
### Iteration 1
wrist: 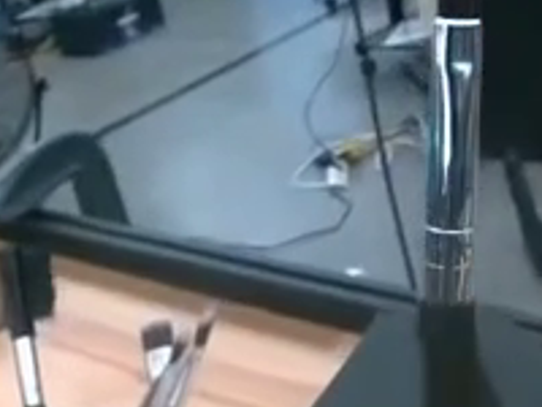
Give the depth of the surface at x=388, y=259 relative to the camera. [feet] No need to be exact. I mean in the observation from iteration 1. Around 7 ft.

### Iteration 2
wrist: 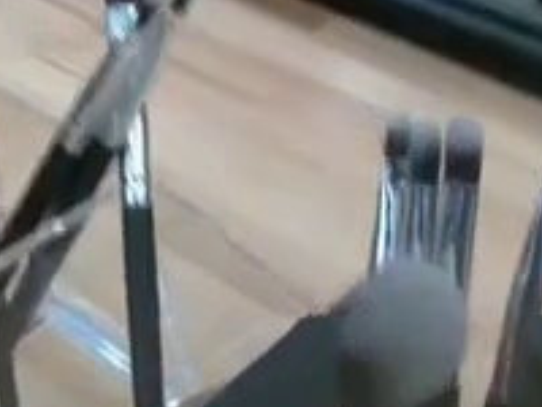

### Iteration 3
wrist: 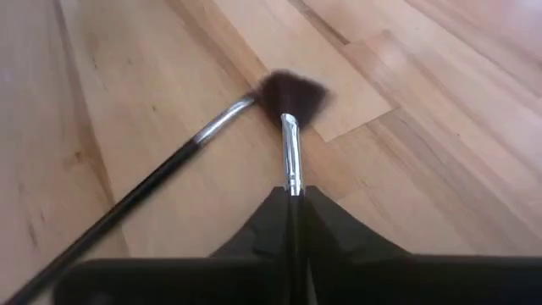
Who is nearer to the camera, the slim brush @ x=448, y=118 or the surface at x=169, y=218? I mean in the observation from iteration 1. Pretty sure it's the slim brush @ x=448, y=118.
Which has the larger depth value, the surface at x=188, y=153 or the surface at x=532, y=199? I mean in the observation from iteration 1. The surface at x=188, y=153 is the farther one.
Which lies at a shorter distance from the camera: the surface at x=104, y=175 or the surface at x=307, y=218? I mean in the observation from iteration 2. The surface at x=104, y=175, I think.
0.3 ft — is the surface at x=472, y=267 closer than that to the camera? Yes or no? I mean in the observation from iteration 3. Yes.
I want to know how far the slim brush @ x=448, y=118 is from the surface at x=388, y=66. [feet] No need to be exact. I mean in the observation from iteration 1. That's roughly 11 ft.
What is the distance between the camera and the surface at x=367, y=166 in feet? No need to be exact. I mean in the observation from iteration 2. It's 1 ft away.
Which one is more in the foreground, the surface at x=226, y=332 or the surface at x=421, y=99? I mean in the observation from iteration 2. It's the surface at x=226, y=332.
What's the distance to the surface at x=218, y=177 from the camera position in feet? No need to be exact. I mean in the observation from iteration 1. It's 9 ft away.
